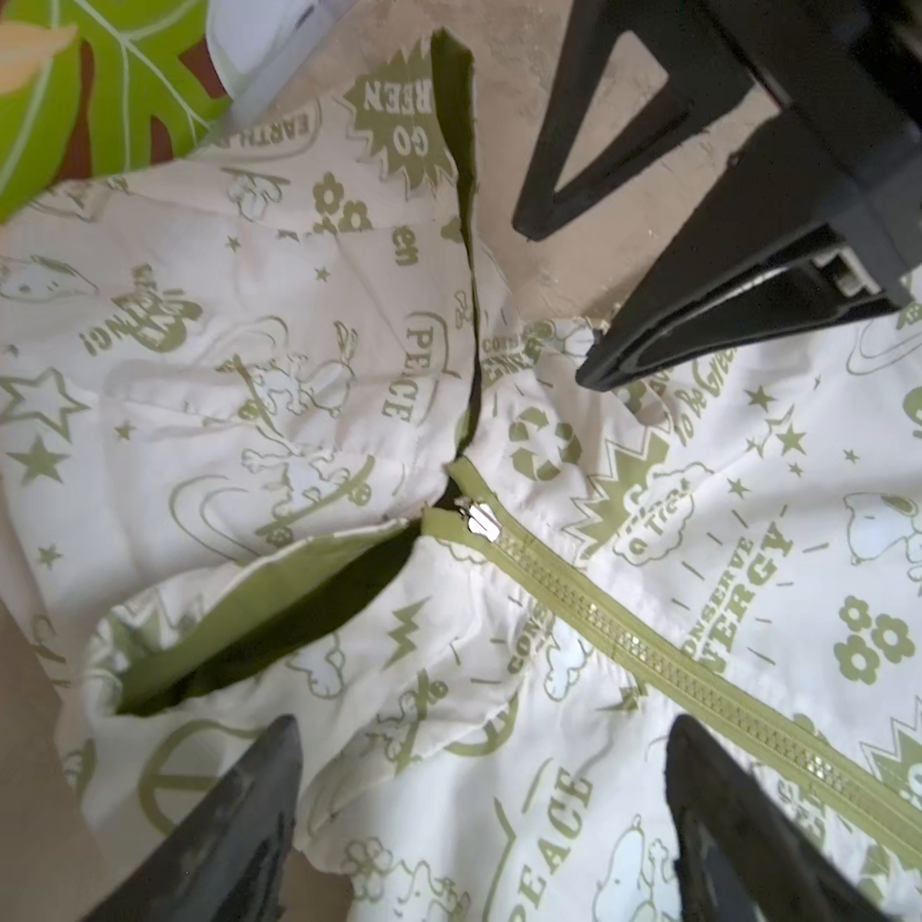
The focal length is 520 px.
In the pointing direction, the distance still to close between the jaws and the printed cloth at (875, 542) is 117mm.
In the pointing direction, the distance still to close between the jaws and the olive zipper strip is 67mm.
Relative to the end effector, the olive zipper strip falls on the right.
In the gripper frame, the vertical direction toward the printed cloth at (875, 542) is down.
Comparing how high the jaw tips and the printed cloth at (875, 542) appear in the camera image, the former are lower.
